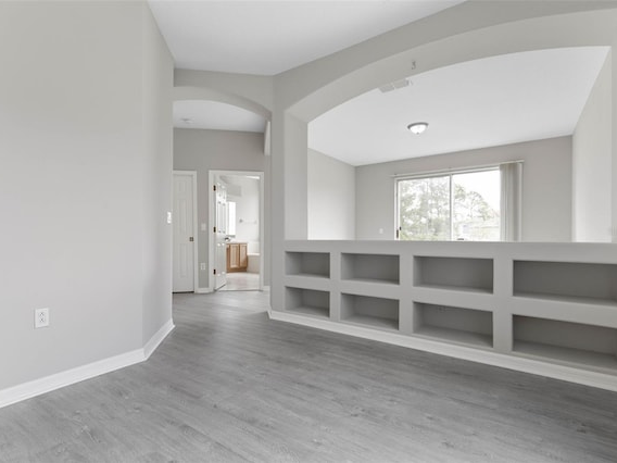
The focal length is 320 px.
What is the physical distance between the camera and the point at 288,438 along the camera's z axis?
1.50 meters

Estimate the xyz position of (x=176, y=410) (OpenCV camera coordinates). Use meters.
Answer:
(-0.72, 0.97, 1.72)

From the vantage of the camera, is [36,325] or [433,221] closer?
[36,325]

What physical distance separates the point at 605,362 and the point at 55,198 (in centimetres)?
375

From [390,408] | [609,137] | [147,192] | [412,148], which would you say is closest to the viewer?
[390,408]

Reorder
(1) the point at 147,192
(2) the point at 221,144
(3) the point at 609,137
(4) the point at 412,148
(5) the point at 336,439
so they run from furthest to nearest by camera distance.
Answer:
(4) the point at 412,148
(2) the point at 221,144
(3) the point at 609,137
(1) the point at 147,192
(5) the point at 336,439

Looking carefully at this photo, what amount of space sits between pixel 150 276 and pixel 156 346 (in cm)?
62

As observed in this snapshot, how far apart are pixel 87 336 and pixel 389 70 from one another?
11.0ft

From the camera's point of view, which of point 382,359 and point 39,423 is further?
point 382,359

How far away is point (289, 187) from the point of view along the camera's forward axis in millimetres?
3686

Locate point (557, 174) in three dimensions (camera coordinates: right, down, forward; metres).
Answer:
(4.51, -1.03, 5.95)

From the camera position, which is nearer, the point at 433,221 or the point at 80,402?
the point at 80,402

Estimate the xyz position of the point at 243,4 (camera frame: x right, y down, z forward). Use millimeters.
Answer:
(-513, -1789, 2514)

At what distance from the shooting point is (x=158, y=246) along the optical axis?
2801 millimetres

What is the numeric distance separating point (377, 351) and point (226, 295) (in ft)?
10.2

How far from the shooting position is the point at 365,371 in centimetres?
228

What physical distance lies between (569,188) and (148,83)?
22.4ft

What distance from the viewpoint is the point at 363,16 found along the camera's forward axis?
2.68 m

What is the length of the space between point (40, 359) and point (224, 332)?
4.89ft

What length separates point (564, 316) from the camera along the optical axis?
87.2 inches

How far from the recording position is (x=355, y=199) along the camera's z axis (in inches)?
329

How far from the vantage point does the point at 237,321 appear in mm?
3570

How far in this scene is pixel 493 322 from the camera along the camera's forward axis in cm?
249
